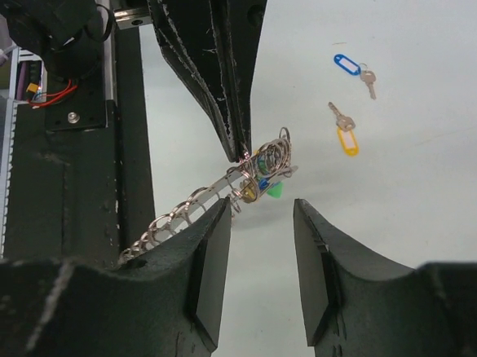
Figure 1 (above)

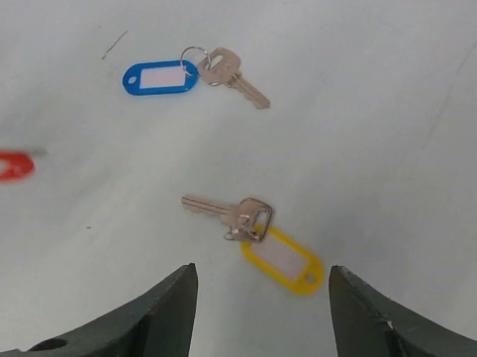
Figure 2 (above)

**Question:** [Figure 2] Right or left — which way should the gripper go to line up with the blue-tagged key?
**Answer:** left

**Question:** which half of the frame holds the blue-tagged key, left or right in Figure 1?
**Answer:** right

